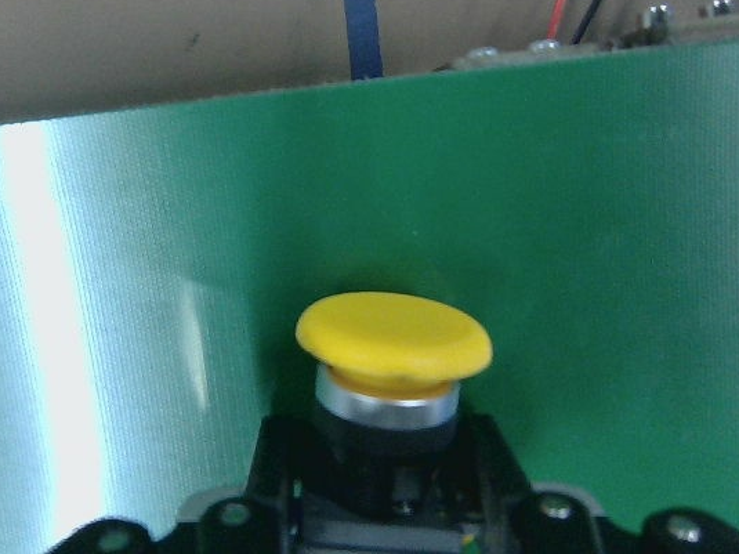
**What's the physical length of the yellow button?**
That's around 3.9 cm.

